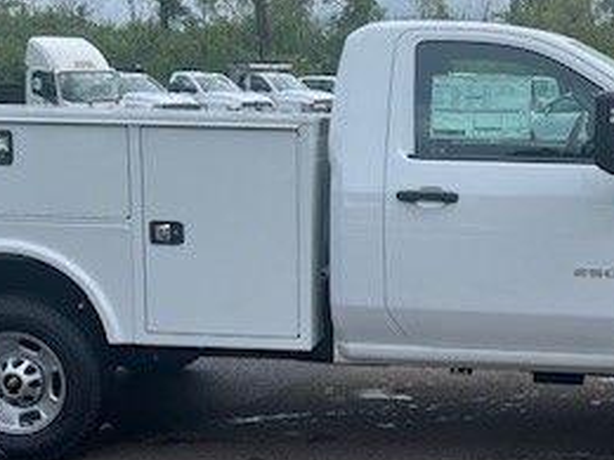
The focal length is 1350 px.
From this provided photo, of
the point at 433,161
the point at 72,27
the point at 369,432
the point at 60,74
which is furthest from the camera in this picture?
the point at 72,27

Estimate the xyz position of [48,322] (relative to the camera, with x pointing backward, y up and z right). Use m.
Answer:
(-6.47, -0.44, -1.21)

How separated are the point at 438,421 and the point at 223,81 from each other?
36.0 metres

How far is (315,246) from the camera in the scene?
6203 mm

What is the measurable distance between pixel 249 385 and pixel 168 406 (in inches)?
25.8

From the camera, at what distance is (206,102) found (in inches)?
1268

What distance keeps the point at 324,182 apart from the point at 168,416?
2046 millimetres

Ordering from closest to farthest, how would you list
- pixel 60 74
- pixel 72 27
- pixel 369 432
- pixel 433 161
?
pixel 433 161 < pixel 369 432 < pixel 60 74 < pixel 72 27

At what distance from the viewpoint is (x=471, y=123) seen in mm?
6049

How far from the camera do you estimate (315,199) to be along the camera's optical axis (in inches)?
244

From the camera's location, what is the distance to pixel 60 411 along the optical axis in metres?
6.52

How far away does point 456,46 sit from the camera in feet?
20.0

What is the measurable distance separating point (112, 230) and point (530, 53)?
208 cm

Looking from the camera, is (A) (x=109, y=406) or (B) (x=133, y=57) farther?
(B) (x=133, y=57)

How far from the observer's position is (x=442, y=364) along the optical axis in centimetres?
618

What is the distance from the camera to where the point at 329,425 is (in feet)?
23.9

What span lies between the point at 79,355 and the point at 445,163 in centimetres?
195

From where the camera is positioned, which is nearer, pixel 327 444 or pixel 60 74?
pixel 327 444

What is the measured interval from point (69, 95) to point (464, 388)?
2178 cm

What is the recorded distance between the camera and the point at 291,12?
199 feet

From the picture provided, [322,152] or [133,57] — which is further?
[133,57]

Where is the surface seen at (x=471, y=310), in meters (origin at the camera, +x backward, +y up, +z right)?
(-6.02, -0.36, 0.74)

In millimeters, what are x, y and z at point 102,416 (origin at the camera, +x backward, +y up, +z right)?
(-7188, -986, -1073)
